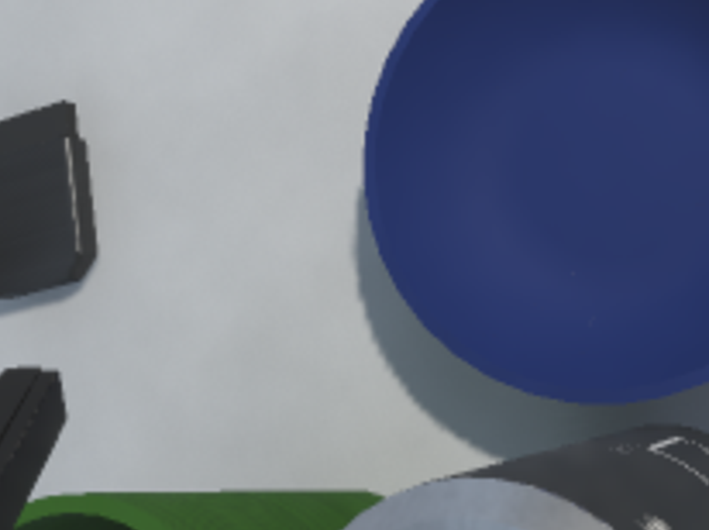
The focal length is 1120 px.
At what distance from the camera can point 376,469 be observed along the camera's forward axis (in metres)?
0.28

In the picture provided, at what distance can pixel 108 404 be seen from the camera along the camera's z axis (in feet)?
1.03

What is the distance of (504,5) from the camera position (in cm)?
25.9

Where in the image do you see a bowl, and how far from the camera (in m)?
[614,153], 0.256 m

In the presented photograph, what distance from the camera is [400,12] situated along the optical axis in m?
0.29

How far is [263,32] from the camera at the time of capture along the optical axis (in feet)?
1.00

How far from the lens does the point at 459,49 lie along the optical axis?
0.26m

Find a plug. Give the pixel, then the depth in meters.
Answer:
[29, 204], 0.321 meters
